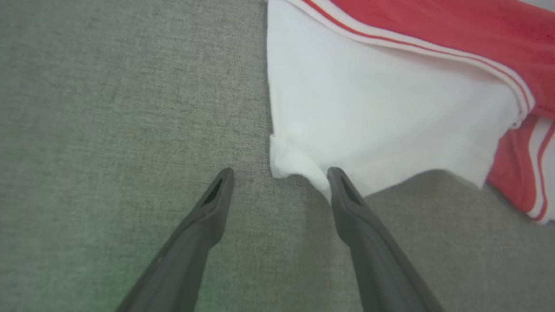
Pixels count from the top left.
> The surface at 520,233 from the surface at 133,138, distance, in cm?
22.1
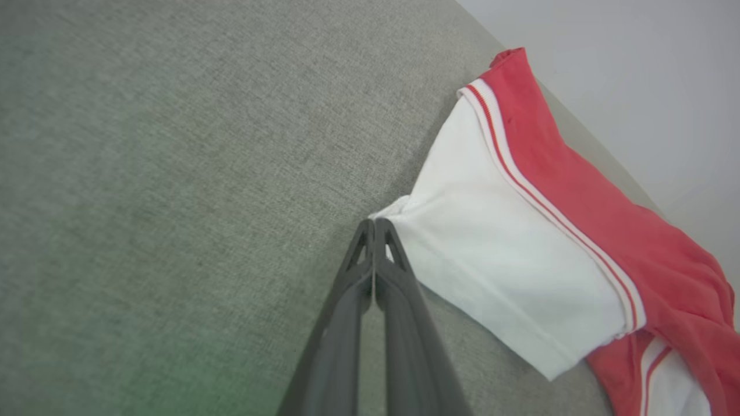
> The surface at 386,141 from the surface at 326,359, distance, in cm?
10.8
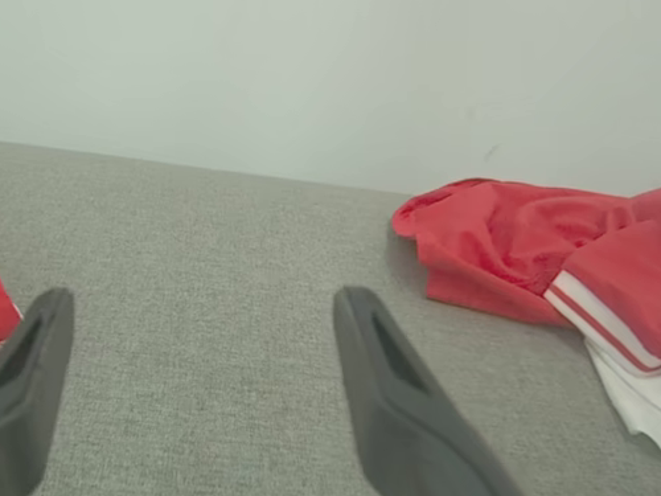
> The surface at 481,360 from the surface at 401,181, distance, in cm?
41.4
